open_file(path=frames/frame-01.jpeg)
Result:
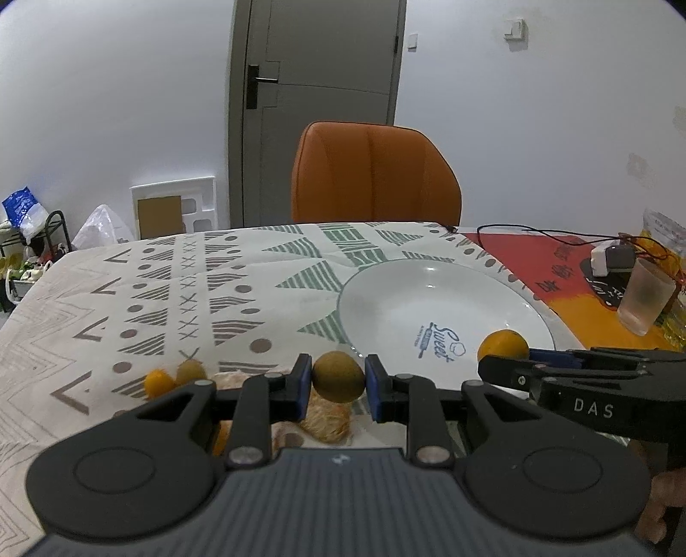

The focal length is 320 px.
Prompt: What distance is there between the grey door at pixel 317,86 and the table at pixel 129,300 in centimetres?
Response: Around 148.9 centimetres.

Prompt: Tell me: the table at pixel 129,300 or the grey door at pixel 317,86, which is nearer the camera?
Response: The table.

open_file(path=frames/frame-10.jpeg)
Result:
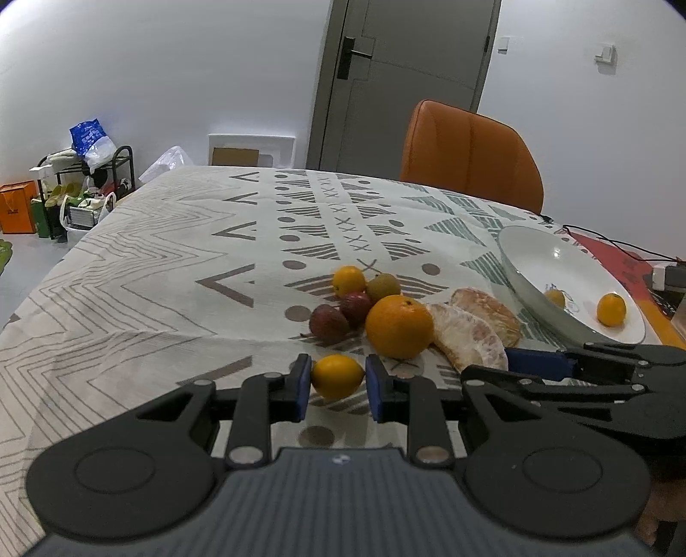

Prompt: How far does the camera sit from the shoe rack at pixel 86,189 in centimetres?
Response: Around 124.1 centimetres.

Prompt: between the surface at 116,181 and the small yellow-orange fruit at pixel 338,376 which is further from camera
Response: The surface at 116,181.

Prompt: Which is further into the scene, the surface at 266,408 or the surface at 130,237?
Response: The surface at 130,237.

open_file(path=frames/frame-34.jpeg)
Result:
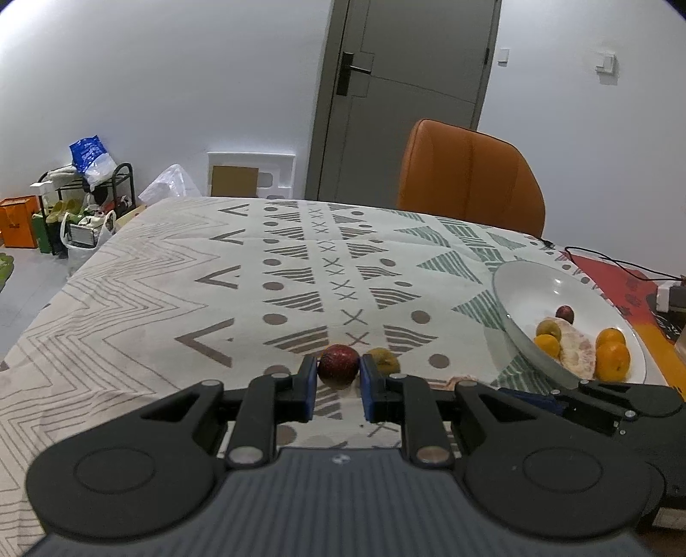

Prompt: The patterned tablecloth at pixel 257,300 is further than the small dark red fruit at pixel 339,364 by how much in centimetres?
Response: Around 11.2 centimetres.

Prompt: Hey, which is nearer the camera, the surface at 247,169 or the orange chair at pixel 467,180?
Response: The orange chair at pixel 467,180.

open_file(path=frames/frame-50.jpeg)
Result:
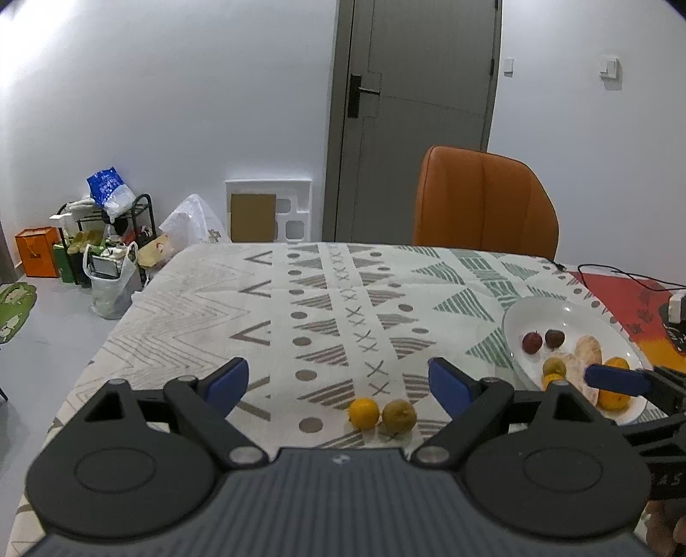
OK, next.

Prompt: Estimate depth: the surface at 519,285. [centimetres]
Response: Around 43.7 centimetres.

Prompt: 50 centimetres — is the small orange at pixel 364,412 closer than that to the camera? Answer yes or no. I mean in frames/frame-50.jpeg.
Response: Yes.

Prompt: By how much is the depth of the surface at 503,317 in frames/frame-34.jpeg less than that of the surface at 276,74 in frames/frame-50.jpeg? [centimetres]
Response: 103.5 centimetres.

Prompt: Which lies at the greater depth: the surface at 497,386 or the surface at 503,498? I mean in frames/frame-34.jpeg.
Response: The surface at 497,386.

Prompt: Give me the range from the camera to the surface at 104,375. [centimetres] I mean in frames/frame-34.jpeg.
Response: Around 16.7 centimetres.

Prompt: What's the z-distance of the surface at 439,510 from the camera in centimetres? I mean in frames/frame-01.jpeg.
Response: Around 4.3 centimetres.

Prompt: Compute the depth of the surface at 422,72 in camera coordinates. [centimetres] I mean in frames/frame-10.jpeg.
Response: Around 134.1 centimetres.

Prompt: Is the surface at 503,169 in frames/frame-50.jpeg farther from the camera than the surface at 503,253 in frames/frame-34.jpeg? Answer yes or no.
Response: Yes.

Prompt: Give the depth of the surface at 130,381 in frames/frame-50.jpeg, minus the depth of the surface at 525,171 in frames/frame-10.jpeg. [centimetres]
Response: -50.7 centimetres.

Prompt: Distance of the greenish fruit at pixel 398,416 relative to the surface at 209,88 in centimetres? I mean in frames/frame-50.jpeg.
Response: Around 166.3 centimetres.

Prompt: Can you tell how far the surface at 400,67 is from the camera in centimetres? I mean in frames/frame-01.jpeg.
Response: Around 141.3 centimetres.

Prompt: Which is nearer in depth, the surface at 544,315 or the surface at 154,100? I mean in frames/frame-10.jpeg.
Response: The surface at 544,315.

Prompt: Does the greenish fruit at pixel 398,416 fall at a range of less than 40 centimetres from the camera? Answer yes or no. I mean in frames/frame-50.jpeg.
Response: Yes.

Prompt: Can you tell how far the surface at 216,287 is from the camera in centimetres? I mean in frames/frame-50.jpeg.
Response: Around 38.3 centimetres.

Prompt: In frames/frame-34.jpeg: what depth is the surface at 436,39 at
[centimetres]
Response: Around 121.5 centimetres.

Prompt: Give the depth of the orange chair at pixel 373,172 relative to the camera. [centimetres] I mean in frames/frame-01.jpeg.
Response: Around 77.2 centimetres.

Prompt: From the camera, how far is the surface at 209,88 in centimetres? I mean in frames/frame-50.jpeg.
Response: Around 127.1 centimetres.

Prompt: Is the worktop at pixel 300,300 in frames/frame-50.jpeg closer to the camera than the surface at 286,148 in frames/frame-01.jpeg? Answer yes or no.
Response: Yes.

